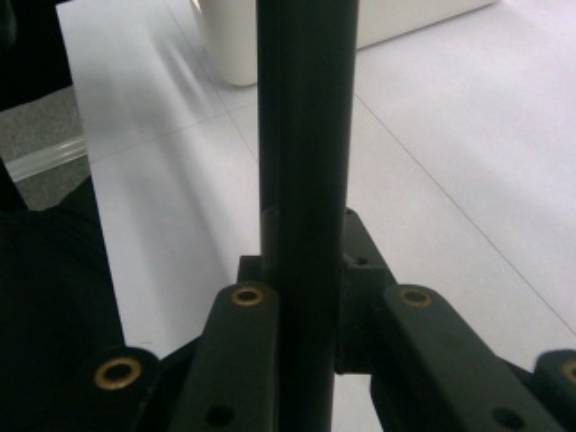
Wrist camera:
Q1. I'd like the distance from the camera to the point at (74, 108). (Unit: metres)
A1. 1.393

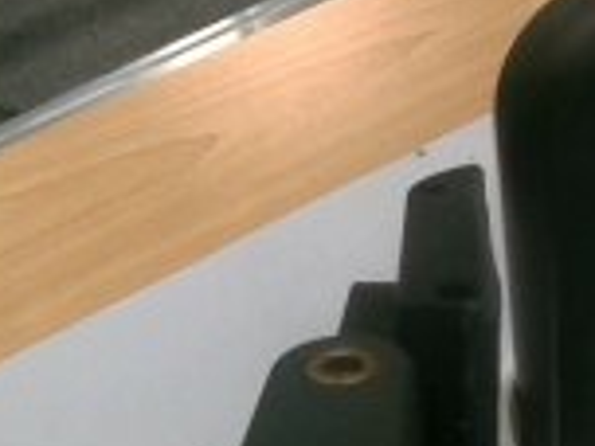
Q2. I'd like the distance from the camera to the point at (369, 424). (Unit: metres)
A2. 0.071

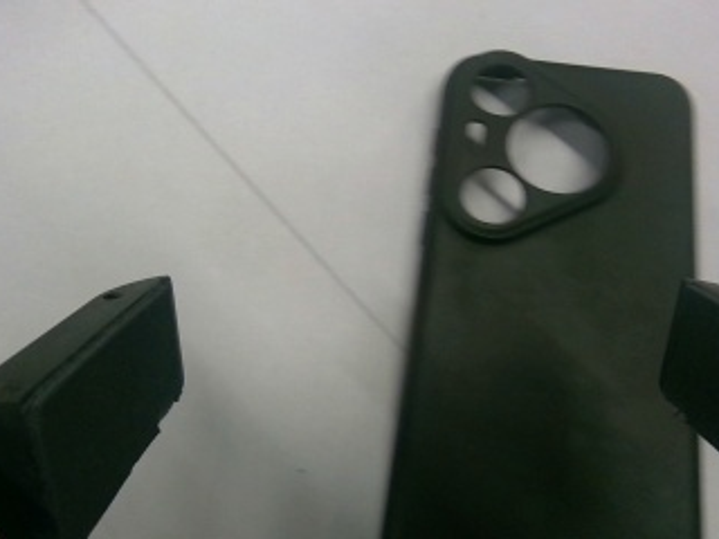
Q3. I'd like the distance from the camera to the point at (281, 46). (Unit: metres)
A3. 0.174

